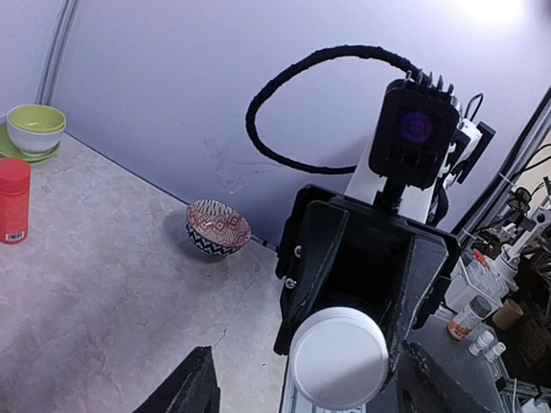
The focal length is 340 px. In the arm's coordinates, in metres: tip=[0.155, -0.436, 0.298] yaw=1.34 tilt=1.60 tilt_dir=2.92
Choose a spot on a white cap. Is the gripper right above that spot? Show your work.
White cap: at (338, 355)
Spot straight below the gripper: (307, 361)
Offset right in the picture ≈ 0.005 m
Offset up in the picture ≈ -0.003 m
Picture right, in the arm's axes = (cos(yaw), sin(yaw)) = (cos(1.34), sin(1.34)) = (0.229, 0.973)
Picture up, in the arm's axes = (-sin(yaw), cos(yaw)) = (-0.973, 0.229)
Move = offset right * picture right + offset up * picture up = 0.005 * (0.229, 0.973) + (-0.003) * (-0.973, 0.229) = (0.004, 0.004) m
Target = tip + move = (0.155, -0.436) + (0.004, 0.004) = (0.159, -0.432) m
Length of the move = sqrt(0.004^2 + 0.004^2) = 0.006 m
Lined up (within 0.02 m)? 0.006 < 0.02, so yes
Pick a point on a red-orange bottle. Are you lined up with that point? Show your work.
Red-orange bottle: at (12, 172)
Spot straight below the gripper: (307, 361)
Offset right in the picture ≈ -0.304 m
Offset up in the picture ≈ 0.224 m
Picture right, in the arm's axes = (cos(yaw), sin(yaw)) = (cos(1.34), sin(1.34)) = (0.229, 0.973)
Picture up, in the arm's axes = (-sin(yaw), cos(yaw)) = (-0.973, 0.229)
Move = offset right * picture right + offset up * picture up = -0.304 * (0.229, 0.973) + 0.224 * (-0.973, 0.229) = (-0.288, -0.244) m
Target = tip + move = (0.155, -0.436) + (-0.288, -0.244) = (-0.133, -0.680) m
Length of the move = sqrt((-0.288)^2 + (-0.244)^2) = 0.377 m
Lined up (within 0.02 m)? 0.377 >= 0.02, so no
